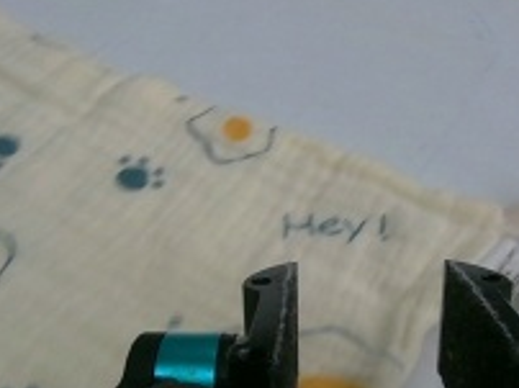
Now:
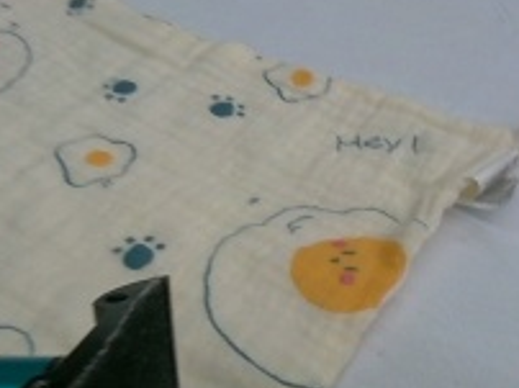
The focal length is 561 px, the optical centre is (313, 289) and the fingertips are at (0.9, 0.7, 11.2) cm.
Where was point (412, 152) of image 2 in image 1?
[379, 239]
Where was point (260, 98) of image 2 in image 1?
[183, 160]
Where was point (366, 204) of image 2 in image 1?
[322, 322]
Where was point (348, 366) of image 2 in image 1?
out of view
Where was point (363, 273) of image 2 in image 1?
out of view
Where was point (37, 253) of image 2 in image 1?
out of view
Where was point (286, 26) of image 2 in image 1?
[216, 52]
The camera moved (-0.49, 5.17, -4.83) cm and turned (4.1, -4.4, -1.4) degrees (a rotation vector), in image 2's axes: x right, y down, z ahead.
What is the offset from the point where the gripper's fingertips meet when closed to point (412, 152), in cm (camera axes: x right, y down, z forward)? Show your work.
Match in image 1: (379, 239)
Lens distortion: small
Without the rotation = (379, 239) rotated by (-4.1, 4.4, 1.4) degrees = (424, 281)
Disparity in y = 281 - 152 = 129 px
Pixels from centre = 281 - 289 = -8 px
Depth = (focal length * move down - pixels from centre * move ahead) / disparity = (561 * 5.17 - (-8) * (-4.83)) / 129 = (2900.37 - 38.64) / 129 = 2861.73 / 129 = 22.2 cm
Right of the camera = (x - centre x) * depth / focal length = (412 - 313) * 22.2 / 561 = 3.9 cm
Down from the camera = (y - centre y) * depth / focal length = (152 - 289) * 22.2 / 561 = -5.4 cm
Offset = (right, down, depth) - fingertips = (3.9, -5.4, 22.2) - (0.9, 0.7, 11.2) = (3.0, -6.1, 11.0) cm
Between the fingers? no
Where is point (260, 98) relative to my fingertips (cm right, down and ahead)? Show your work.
Match in image 1: (183, 160)
Lens distortion: small
Without the rotation = (183, 160) rotated by (-4.1, 4.4, 1.4) degrees = (232, 201)
Disparity in y = 201 - 98 = 103 px
Pixels from centre = 201 - 289 = -88 px
Depth = (focal length * move down - pixels from centre * move ahead) / disparity = (561 * 5.17 - (-88) * (-4.83)) / 103 = (2900.37 - 425.04) / 103 = 2475.33 / 103 = 24.0 cm
Right of the camera = (x - centre x) * depth / focal length = (260 - 313) * 24.0 / 561 = -2.3 cm
Down from the camera = (y - centre y) * depth / focal length = (98 - 289) * 24.0 / 561 = -8.2 cm
Offset = (right, down, depth) - fingertips = (-2.3, -8.2, 24.0) - (0.9, 0.7, 11.2) = (-3.2, -8.9, 12.8) cm
Between the fingers? no
